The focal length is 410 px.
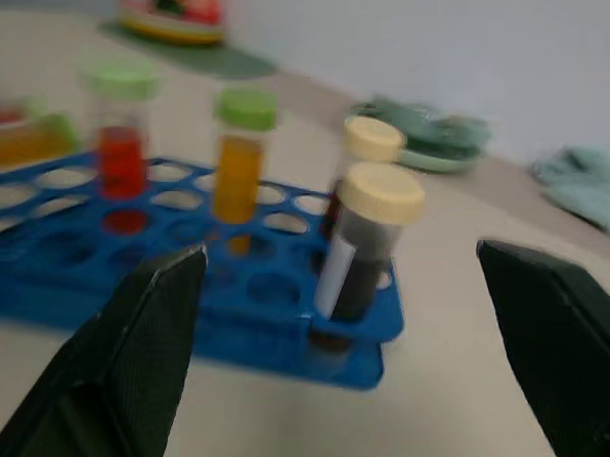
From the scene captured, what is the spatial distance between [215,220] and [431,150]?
1.182 feet

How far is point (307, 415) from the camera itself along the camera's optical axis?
204 millimetres

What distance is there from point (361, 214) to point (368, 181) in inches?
0.59

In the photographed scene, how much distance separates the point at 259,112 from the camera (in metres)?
0.208

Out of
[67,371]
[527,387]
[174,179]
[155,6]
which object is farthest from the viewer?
[155,6]

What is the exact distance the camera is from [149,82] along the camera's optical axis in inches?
8.40

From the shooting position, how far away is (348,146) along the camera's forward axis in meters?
0.216

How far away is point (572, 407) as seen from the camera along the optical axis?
6.6cm

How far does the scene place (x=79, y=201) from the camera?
23.4 centimetres

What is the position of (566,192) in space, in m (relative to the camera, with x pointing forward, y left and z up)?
(0.501, -0.328, 0.045)

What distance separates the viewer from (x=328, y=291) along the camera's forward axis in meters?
0.191

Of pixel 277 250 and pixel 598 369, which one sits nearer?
pixel 598 369

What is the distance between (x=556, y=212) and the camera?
491mm

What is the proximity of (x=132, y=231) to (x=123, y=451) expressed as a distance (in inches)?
7.28

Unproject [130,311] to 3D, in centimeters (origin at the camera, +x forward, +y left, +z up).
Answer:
(6.4, 2.8, -1.3)

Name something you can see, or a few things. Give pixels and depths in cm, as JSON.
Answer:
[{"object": "rack", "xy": [280, 286], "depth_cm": 21.8}]

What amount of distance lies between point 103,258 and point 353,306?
0.411ft

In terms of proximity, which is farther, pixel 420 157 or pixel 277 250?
pixel 420 157
